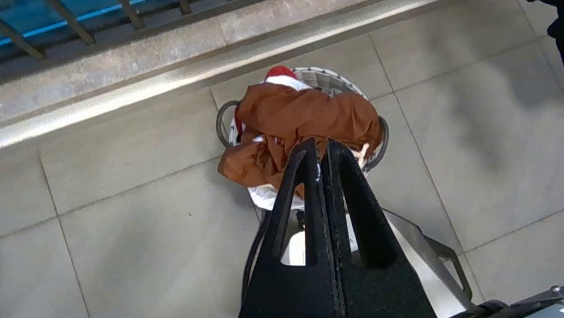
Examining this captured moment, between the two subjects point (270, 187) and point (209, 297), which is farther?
point (209, 297)

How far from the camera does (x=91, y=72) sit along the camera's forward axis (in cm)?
107.6

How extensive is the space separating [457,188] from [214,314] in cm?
94.1

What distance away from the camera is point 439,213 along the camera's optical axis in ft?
4.42

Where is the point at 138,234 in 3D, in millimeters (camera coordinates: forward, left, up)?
(1298, 486, -252)

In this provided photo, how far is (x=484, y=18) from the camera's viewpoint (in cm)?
144.2

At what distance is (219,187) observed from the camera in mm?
1328

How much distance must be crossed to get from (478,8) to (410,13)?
10.95 inches

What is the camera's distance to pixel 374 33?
4.645 ft

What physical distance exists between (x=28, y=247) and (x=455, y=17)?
1700 millimetres

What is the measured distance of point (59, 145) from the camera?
1.32 metres

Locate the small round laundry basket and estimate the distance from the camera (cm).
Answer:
(330, 77), 103.9 cm

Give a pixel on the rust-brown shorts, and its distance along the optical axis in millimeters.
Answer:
(296, 127), 895 millimeters

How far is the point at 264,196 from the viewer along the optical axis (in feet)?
3.22

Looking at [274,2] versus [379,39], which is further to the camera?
[379,39]

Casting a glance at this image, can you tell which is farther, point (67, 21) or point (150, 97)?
point (150, 97)

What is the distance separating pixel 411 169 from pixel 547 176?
0.50m

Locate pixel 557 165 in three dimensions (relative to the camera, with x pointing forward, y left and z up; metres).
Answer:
(1.387, -0.990, -0.025)

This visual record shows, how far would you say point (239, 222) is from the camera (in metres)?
1.32
